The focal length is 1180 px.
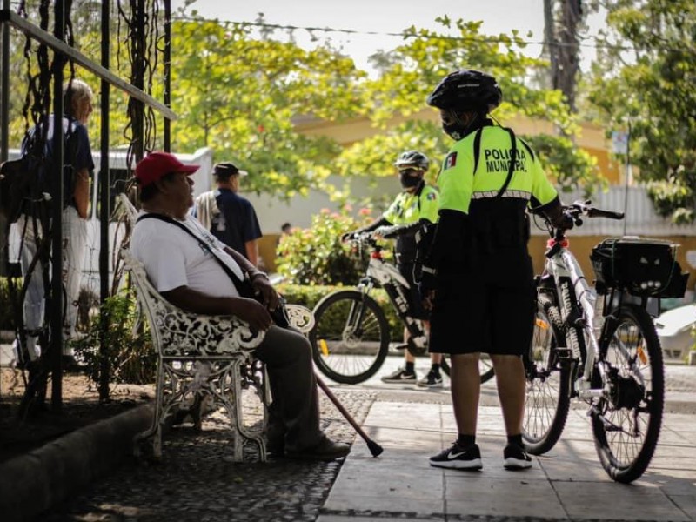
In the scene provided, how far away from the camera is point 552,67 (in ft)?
107

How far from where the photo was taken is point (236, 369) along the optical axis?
563 cm

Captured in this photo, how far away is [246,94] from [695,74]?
10.9 metres

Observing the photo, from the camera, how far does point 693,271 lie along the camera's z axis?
28453mm

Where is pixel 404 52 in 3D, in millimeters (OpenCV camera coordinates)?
(1076, -3934, 22250)

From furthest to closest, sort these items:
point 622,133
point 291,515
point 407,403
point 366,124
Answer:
point 366,124, point 622,133, point 407,403, point 291,515

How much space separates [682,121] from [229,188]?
10.2m

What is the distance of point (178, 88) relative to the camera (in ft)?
80.5

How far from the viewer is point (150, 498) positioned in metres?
4.95

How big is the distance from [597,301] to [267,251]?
2654 centimetres

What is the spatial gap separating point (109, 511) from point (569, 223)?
9.26 ft

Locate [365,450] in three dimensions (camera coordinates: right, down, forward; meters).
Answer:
(0.09, 1.00, 6.25)

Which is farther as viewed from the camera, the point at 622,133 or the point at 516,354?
the point at 622,133

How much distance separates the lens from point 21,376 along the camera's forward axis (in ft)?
18.0

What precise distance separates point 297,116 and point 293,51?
5.73 metres

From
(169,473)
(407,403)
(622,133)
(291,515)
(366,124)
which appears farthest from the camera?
(366,124)

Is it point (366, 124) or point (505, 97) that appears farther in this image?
point (366, 124)

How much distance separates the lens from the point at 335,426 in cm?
715

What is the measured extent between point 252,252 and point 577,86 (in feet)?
84.4

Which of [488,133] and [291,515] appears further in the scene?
[488,133]

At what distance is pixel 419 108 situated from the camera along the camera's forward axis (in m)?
22.9

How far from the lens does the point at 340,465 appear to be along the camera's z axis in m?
5.75

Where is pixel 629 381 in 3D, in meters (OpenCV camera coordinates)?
(1.28, 0.55, 5.35)
